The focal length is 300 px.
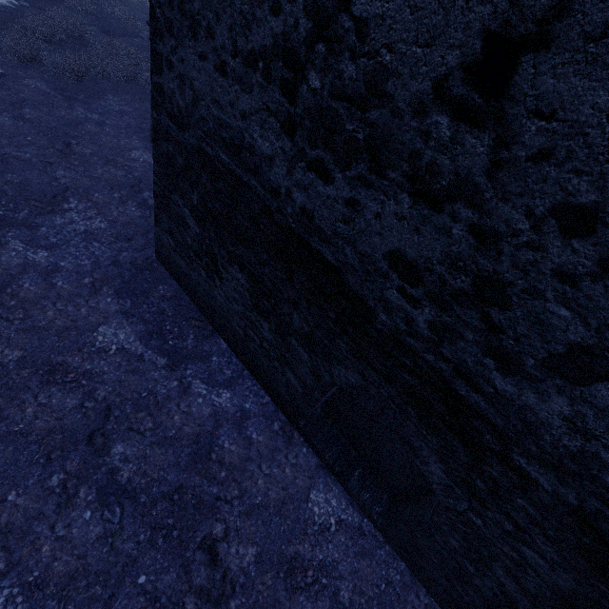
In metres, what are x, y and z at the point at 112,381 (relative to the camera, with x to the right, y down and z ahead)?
(-2.26, 0.90, 3.58)

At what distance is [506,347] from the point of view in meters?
1.71

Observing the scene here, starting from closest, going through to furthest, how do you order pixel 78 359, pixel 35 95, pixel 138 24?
pixel 78 359 < pixel 35 95 < pixel 138 24

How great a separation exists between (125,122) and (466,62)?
8485 millimetres

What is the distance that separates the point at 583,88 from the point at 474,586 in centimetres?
370

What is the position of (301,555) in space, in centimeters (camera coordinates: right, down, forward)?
(-3, 257, 312)

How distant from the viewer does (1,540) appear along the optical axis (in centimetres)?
253

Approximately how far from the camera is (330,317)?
8.62 feet

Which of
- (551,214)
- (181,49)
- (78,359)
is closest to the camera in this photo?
(551,214)

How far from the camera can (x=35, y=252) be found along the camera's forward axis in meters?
4.32

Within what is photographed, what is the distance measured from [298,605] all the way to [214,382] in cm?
241

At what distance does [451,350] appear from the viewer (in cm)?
196

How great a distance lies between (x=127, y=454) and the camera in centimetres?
318

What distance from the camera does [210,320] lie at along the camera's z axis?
4441mm

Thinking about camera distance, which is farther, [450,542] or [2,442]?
[2,442]

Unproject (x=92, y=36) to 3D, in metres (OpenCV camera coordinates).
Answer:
(-6.64, -8.40, 9.55)

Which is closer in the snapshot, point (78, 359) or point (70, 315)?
point (78, 359)

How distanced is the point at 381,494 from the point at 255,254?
3.16 metres

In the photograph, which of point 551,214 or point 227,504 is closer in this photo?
point 551,214

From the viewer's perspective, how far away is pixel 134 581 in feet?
8.61

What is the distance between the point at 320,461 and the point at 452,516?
1.63 m

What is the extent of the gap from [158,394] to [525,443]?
3594mm

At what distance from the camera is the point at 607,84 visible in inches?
43.5
